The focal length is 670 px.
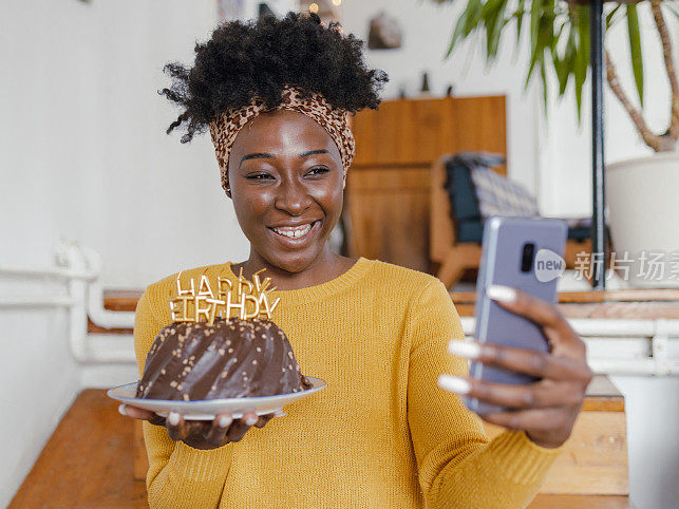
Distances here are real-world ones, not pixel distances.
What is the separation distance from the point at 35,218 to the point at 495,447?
132 centimetres

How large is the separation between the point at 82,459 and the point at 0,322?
0.40 meters

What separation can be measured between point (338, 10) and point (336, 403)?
18.1ft

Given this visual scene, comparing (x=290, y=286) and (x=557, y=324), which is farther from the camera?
(x=290, y=286)

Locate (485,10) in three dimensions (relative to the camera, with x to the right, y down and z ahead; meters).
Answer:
(0.46, -0.77, 2.12)

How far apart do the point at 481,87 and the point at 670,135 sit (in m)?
3.79

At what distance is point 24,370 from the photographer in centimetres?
162

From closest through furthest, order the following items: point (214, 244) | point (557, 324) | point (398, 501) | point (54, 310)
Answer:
1. point (557, 324)
2. point (398, 501)
3. point (54, 310)
4. point (214, 244)

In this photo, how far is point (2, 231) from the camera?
1.53 m

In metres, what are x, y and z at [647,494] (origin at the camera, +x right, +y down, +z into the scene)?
(0.80, 0.63, 1.73)

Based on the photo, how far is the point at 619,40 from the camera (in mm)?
5663

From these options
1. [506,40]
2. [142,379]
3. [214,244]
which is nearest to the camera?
[142,379]

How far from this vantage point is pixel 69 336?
182 centimetres

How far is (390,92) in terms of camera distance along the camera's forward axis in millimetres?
5950

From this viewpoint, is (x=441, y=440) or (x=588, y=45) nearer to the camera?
(x=441, y=440)

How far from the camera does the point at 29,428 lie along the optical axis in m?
1.65

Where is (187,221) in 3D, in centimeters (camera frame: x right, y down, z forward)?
(-62, -14, 274)

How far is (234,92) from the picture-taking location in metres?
1.08

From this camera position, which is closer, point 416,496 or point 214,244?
point 416,496

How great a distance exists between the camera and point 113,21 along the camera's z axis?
2.08m

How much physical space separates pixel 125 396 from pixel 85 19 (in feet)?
4.88

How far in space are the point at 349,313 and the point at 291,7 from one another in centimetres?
355

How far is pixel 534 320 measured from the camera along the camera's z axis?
0.60 metres
